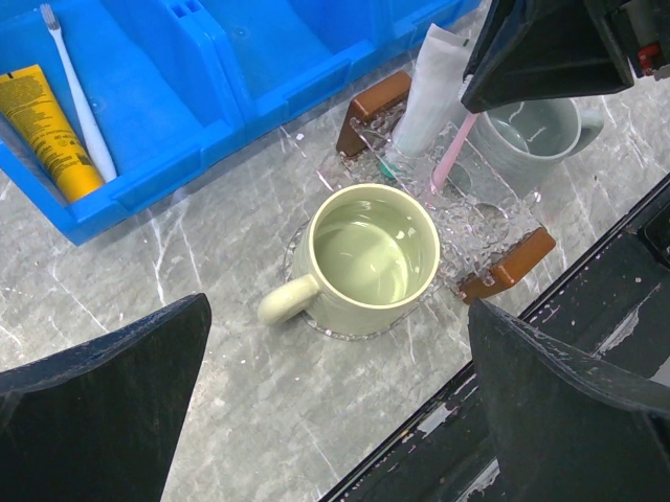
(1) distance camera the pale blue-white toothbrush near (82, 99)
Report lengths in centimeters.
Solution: approximately 39.0 cm
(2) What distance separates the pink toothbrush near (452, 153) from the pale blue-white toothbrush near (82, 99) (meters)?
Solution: approximately 0.311 m
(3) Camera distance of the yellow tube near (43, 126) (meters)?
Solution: approximately 0.360 m
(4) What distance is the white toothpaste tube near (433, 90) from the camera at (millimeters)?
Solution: approximately 302 mm
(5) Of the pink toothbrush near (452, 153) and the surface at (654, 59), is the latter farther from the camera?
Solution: no
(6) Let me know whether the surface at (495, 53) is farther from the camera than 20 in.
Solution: no
